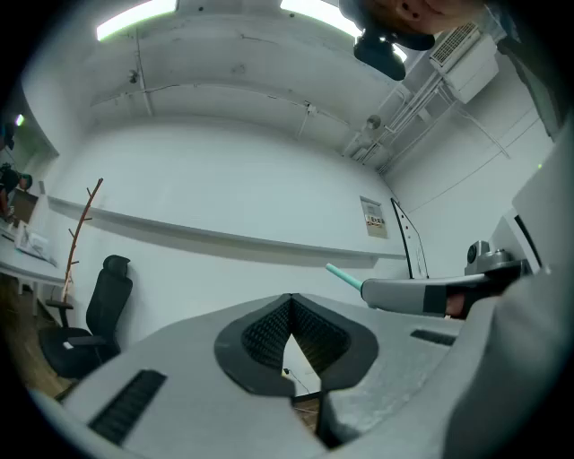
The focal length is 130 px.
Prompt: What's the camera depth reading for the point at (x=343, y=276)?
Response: 0.14 meters

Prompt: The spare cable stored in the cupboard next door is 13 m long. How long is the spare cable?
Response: 13 m

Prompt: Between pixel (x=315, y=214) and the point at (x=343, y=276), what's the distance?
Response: 1.20 meters

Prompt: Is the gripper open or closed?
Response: Its tips are closed together

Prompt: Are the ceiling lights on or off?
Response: The ceiling lights are on.

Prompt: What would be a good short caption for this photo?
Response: Fisheye gripper view of a white-walled room

